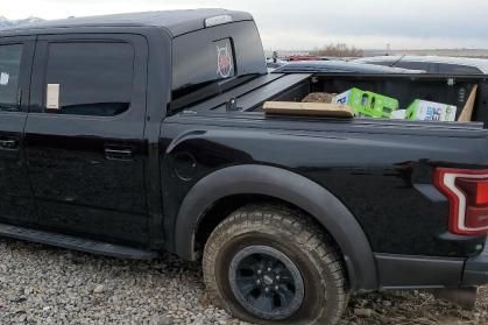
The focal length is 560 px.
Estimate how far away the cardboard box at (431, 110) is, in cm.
392.8
